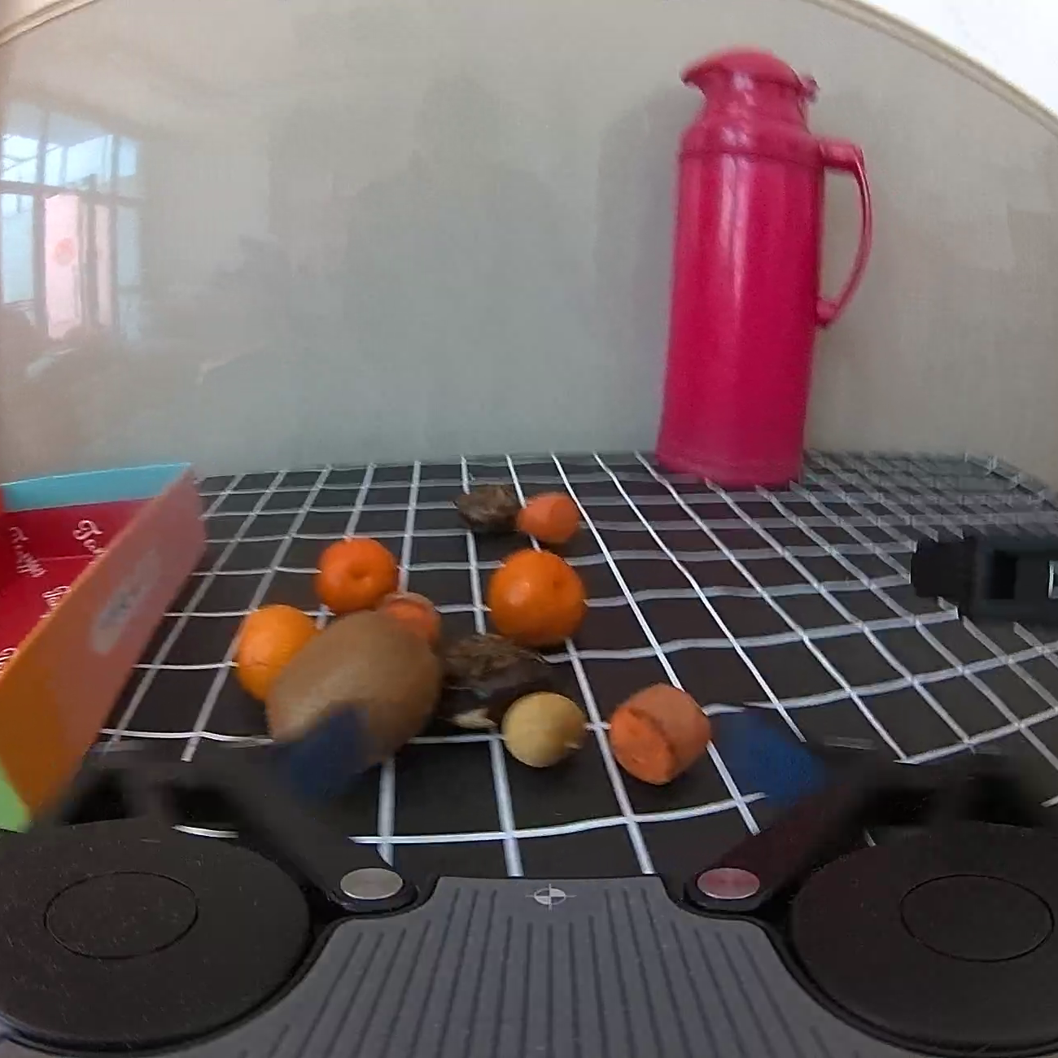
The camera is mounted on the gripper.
Q: Which is nearer in depth, the fuzzy brown oval kiwi or the white grid?
A) the fuzzy brown oval kiwi
B) the white grid
A: A
Q: Which is nearer in depth, the tall pink thermos jug or the cut orange chunk?
A) the tall pink thermos jug
B) the cut orange chunk
A: B
Q: Check whether the small yellow-green round fruit measures more than 6.1 cm from side to side.
A) No
B) Yes
A: A
